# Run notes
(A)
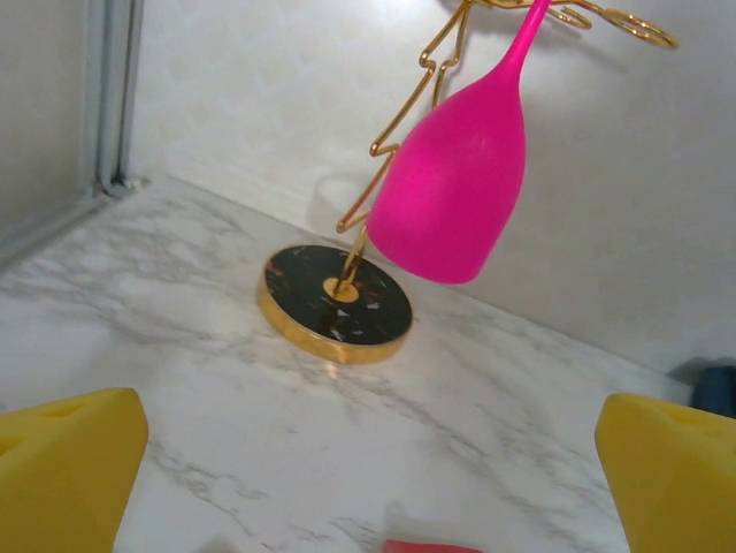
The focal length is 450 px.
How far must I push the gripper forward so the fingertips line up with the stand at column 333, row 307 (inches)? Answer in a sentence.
Measured along the approach axis, the fingertips are short of the stand at column 333, row 307 by 10.9 inches.

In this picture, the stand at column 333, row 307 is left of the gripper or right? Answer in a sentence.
In this image, the stand at column 333, row 307 sits on the gripper's left.

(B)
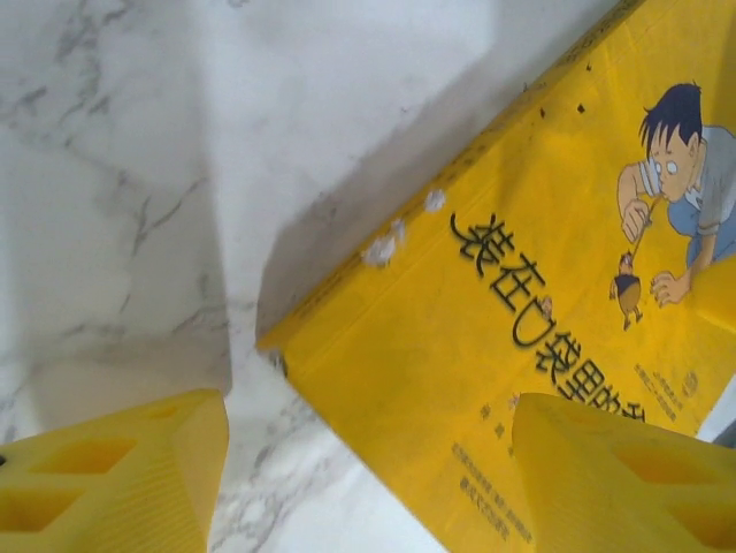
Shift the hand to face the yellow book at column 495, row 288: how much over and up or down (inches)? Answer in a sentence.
The end effector points straight at the yellow book at column 495, row 288 after shifting 1.2 inches right and 0.5 inches up.

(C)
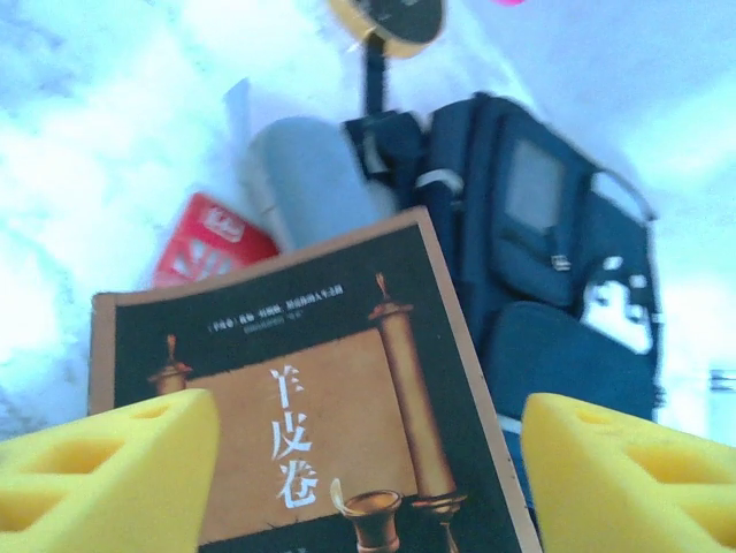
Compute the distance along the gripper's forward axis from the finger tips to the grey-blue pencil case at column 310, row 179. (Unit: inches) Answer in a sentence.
Looking down the gripper's axis, the fingertips are behind the grey-blue pencil case at column 310, row 179 by 8.3 inches.

